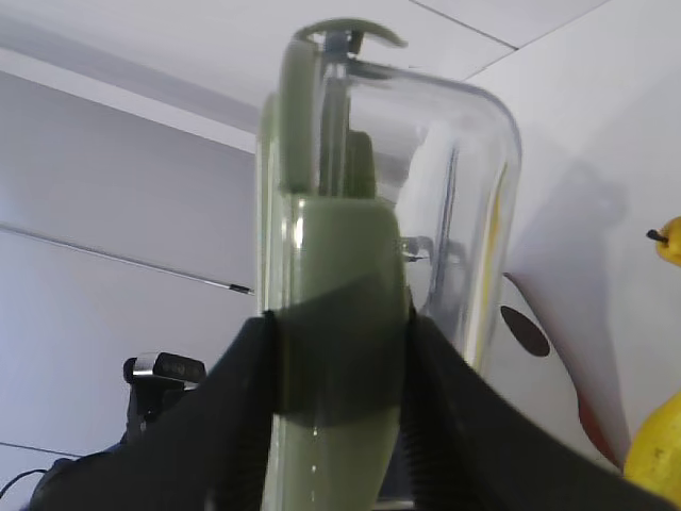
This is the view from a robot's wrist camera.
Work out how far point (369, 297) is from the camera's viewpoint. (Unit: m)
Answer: Approx. 0.098 m
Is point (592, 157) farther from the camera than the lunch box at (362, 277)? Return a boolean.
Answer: True
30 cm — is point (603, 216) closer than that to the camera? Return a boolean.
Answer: False
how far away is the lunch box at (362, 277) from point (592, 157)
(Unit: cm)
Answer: Approx. 44.6 cm
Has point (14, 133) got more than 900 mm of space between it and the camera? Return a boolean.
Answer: True
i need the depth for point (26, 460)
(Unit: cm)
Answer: Approx. 100.7 cm
